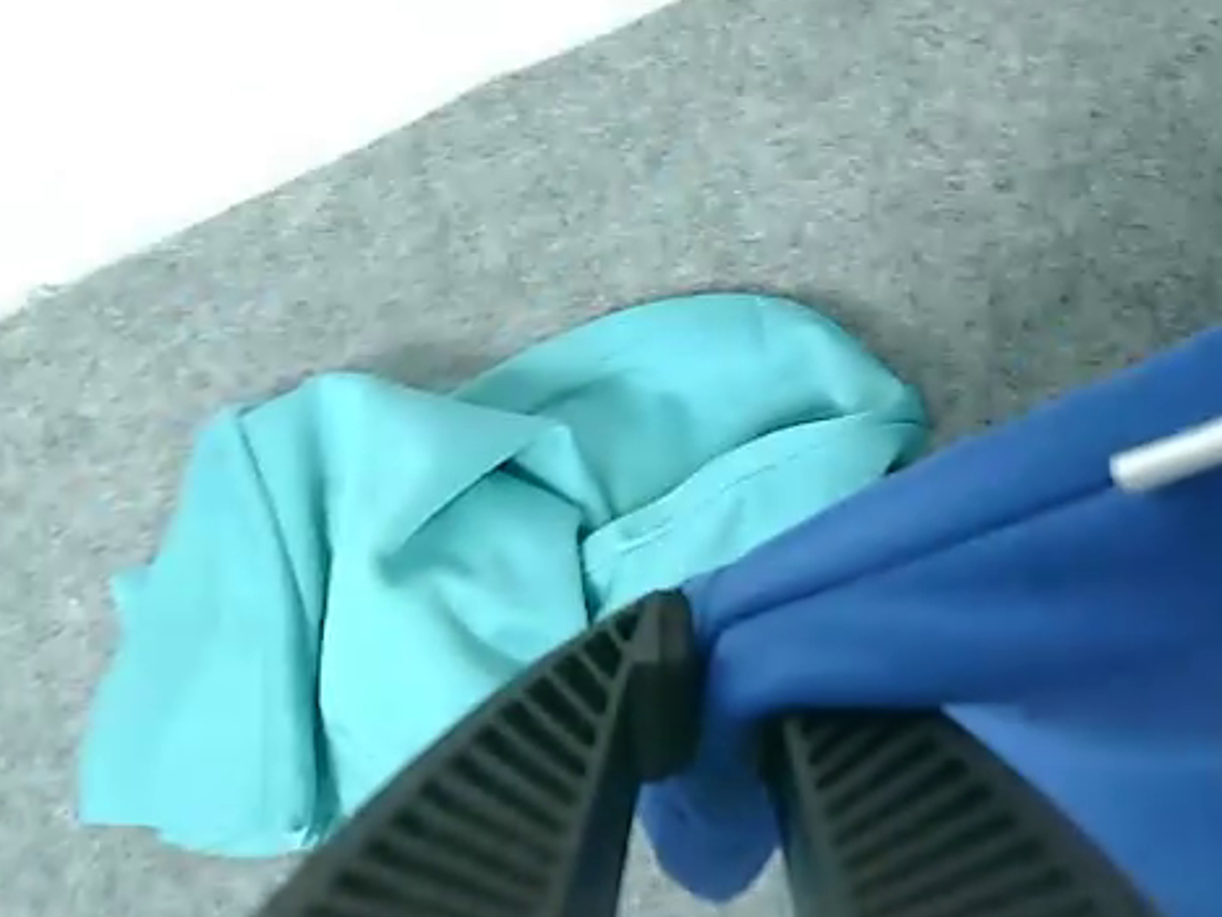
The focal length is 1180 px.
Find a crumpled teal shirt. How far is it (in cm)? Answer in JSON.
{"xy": [460, 539], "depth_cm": 29.2}
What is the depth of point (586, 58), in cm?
38.3
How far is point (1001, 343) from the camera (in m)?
0.321
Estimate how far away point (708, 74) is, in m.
0.369
